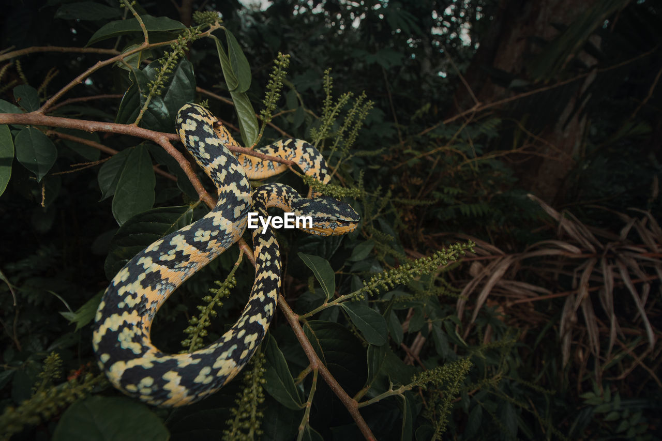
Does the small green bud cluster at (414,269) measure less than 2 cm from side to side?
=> Yes.
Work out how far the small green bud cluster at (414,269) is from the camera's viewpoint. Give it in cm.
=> 20.8 cm.
